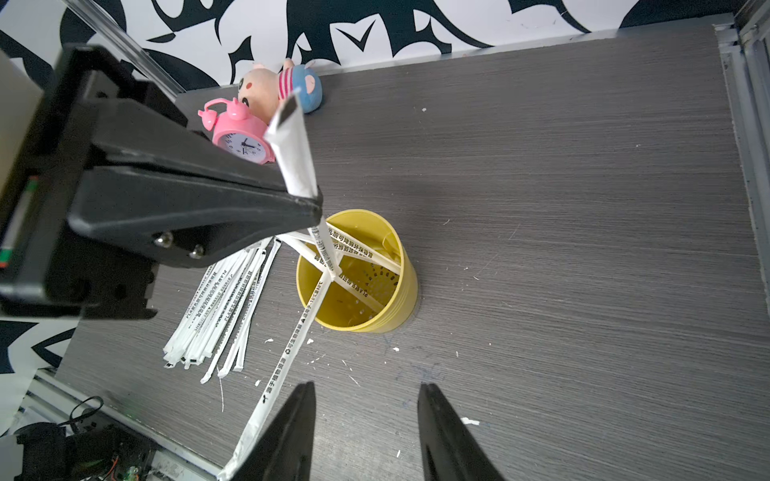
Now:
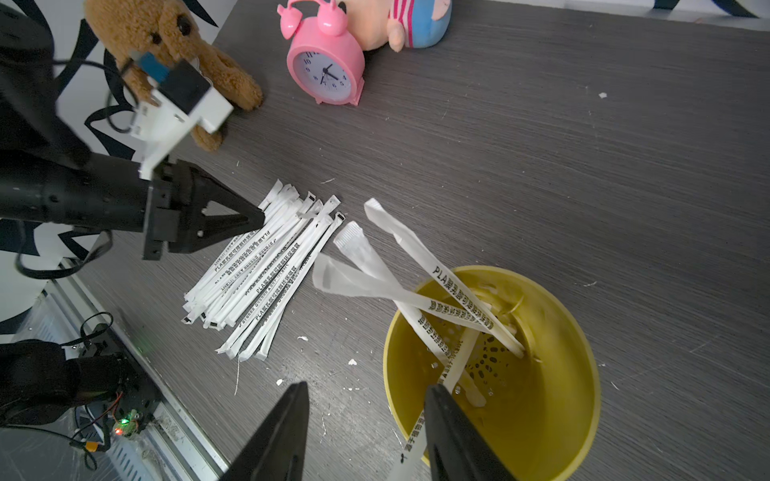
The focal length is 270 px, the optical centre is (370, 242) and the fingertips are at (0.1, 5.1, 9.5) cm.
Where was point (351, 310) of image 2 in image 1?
[301, 303]
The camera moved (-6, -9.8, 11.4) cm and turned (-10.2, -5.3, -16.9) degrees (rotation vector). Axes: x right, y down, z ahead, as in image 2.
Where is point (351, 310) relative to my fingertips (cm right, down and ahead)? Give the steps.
Match in image 1: (301, 303)
Lens distortion: small
Corrected for the turn = (301, 303) rotated by (10.2, 5.3, 16.9) degrees = (321, 236)
Shift in y = 236 - 310 = -74 px
Pixels from centre = 236 - 242 = -6 px
Depth = (focal length × move down - pixels from centre × move ahead) / shift = (270 × (-9.8) - (-6) × 11.4) / (-74) = (-2646 - (-68.4)) / (-74) = -2577.6 / (-74) = 34.8 cm
Right of the camera ≈ -2.5 cm
Down from the camera ≈ 8.2 cm
From the fingertips = (right, down, depth) - fingertips = (-2.5, 8.2, 34.8) - (0.1, 5.1, 9.5) = (-2.6, 3.1, 25.3) cm
Between the fingers? no
